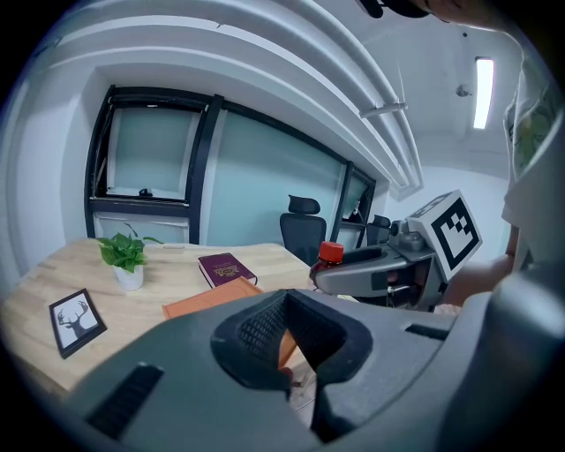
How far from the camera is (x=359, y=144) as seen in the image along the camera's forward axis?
1.28 metres

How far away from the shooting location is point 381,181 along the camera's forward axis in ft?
6.69

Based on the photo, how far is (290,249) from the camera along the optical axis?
3.298ft

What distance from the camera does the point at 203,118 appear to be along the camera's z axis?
73.5cm

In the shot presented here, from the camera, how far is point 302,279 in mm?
600

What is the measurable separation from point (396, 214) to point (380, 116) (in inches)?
100.11

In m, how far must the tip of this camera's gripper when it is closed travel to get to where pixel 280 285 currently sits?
0.46

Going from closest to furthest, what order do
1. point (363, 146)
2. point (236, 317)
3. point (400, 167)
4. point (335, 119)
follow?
point (236, 317) < point (335, 119) < point (363, 146) < point (400, 167)

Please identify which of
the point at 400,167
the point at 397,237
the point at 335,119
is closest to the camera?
the point at 397,237

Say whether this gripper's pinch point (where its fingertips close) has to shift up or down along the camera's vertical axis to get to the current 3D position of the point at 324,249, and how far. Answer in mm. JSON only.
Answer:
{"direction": "up", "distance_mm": 24}

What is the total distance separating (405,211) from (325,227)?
260.5 centimetres

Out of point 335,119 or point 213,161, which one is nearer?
point 213,161

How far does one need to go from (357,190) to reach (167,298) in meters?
2.62

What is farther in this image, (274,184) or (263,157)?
(274,184)

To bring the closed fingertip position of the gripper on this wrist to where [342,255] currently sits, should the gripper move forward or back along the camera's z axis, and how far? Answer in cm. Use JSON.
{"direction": "forward", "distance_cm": 4.5}

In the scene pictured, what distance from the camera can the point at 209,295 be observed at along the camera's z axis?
0.30m

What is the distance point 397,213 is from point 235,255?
3.46 metres

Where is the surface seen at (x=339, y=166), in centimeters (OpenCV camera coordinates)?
(75.8, -80.8, 165.7)

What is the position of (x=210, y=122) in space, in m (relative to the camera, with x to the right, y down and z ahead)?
(-0.538, -0.760, 0.762)

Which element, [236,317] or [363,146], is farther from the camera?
[363,146]

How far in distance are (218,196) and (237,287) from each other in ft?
2.90

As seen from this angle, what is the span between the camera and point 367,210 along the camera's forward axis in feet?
7.33

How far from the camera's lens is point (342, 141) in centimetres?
117.4

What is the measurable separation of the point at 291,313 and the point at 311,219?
3.697ft

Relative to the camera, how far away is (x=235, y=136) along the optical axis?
958mm

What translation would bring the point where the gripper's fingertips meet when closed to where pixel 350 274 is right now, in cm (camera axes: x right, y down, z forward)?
(5.9, -0.4, 1.1)

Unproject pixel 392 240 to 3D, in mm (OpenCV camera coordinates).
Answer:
(150, 21, 155)
